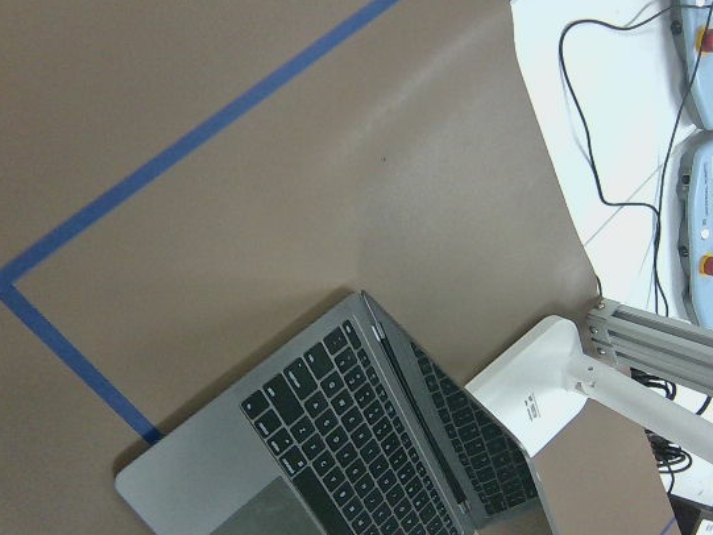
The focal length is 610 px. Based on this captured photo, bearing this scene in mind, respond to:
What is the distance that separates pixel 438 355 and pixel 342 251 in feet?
0.46

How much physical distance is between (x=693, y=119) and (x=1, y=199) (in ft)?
2.89

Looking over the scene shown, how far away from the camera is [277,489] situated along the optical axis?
17.90 inches

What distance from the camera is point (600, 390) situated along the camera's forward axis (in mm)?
575

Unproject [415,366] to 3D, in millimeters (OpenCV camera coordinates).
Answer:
(45, 75, 459)

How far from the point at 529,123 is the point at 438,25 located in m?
0.13

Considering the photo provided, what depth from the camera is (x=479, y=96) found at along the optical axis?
0.51 m

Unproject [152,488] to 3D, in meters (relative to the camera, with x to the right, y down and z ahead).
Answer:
(-0.136, 0.147, 0.404)

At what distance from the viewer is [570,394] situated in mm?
613

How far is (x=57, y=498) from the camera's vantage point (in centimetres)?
37.6

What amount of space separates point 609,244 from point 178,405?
636mm

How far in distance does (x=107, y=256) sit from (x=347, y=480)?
0.26m

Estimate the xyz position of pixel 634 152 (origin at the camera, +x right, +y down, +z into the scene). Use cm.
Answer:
(37.8, -15.7, 82.9)

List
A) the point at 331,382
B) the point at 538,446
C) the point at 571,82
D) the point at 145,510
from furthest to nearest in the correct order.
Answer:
the point at 571,82
the point at 538,446
the point at 331,382
the point at 145,510

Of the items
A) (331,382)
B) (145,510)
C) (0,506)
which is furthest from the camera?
(331,382)

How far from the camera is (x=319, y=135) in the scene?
0.44m

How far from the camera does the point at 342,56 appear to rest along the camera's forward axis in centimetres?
43.9

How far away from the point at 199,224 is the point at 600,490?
0.57 meters

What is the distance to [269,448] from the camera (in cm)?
44.6

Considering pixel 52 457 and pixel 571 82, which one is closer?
pixel 52 457

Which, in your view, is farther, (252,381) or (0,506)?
(252,381)

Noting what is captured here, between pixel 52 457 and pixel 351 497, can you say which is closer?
pixel 52 457

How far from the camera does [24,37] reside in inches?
13.19
